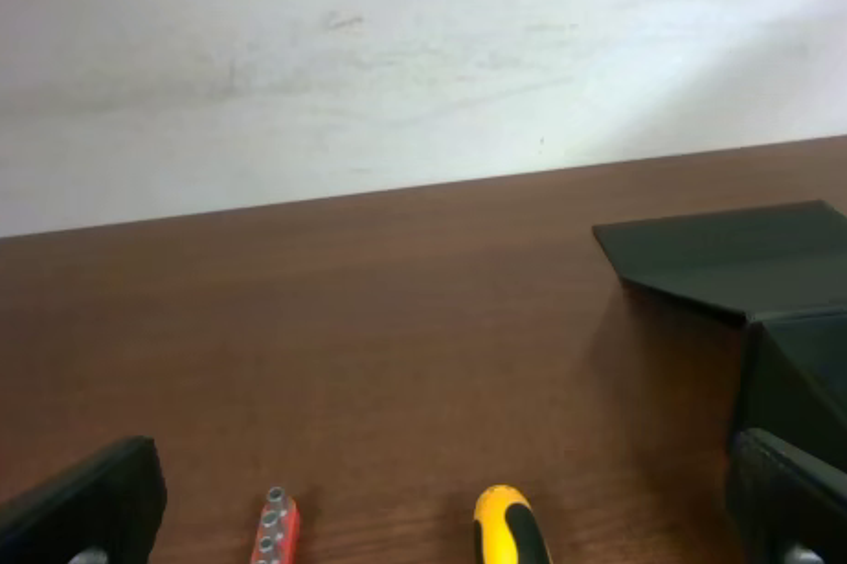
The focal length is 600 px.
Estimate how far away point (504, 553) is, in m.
0.23
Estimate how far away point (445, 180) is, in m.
0.65
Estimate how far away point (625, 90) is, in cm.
61.2
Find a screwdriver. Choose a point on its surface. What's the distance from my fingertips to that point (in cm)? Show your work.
Where the fingertips would meet: at (442, 464), depth: about 9.5 cm
Screwdriver: at (496, 515), depth: about 24.9 cm
Ahead = object depth - fingertip depth = 24.9 - 9.5 = 15.4 cm
Right of the fingertips: about 2.1 cm
Down from the fingertips: about 7.6 cm
Total distance = sqrt(ahead^2 + right^2 + down^2) = sqrt(15.4^2 + 2.1^2 + 7.6^2) = 17.3 cm
